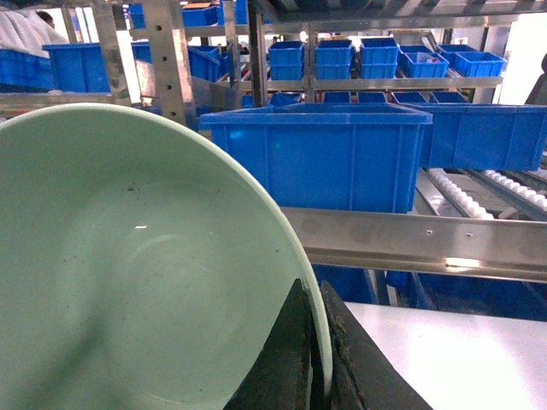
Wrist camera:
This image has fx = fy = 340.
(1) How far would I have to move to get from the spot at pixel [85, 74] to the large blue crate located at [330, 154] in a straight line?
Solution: That's roughly 95.1 centimetres.
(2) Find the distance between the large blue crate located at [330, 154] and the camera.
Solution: The camera is 53.5 centimetres from the large blue crate located at [330, 154].
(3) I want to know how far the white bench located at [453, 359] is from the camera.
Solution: Approximately 52.3 centimetres.
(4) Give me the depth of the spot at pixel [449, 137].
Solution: 92.1 centimetres.
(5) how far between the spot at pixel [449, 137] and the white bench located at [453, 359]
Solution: Around 61.4 centimetres.
